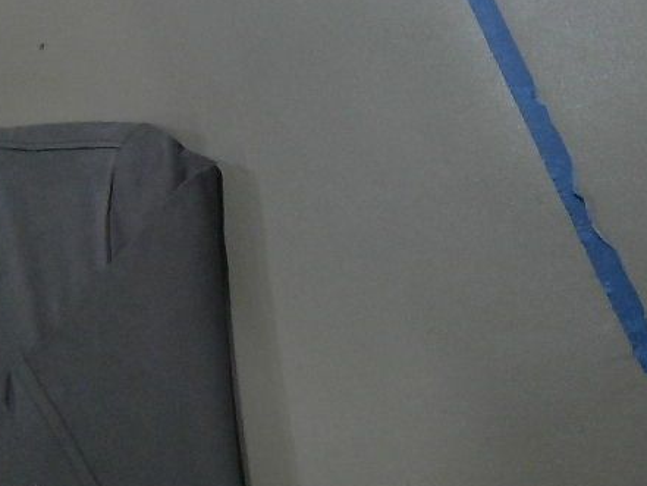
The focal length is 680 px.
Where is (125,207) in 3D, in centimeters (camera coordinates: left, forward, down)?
(9.3, 32.8, -1.7)

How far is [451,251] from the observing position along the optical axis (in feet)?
0.89

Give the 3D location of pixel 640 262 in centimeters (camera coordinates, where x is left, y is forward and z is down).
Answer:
(-11.6, 24.2, 0.7)

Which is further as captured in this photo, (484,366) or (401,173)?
(401,173)

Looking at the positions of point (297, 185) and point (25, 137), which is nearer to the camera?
point (297, 185)

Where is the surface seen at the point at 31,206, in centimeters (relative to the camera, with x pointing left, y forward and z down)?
(14.7, 35.5, -1.9)

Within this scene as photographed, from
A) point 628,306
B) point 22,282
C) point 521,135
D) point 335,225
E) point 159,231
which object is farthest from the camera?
point 22,282

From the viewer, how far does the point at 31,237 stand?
1.155ft

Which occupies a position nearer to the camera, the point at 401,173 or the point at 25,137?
the point at 401,173

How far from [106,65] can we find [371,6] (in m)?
0.14

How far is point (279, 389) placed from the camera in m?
0.29

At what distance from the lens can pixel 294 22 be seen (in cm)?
31.2

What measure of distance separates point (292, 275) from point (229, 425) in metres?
0.07

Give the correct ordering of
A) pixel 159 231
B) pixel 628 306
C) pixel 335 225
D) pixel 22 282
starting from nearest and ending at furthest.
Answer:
1. pixel 628 306
2. pixel 335 225
3. pixel 159 231
4. pixel 22 282

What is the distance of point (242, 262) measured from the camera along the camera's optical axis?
306 millimetres

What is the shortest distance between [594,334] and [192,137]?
19.9 centimetres

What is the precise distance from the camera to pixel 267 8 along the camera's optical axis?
0.32 metres

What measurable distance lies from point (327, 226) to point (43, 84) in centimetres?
18.2

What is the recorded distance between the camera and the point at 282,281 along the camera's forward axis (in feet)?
0.98

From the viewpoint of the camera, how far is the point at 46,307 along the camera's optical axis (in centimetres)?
34.2

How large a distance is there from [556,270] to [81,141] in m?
0.24

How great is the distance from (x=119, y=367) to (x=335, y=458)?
0.362 ft

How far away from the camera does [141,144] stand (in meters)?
0.33
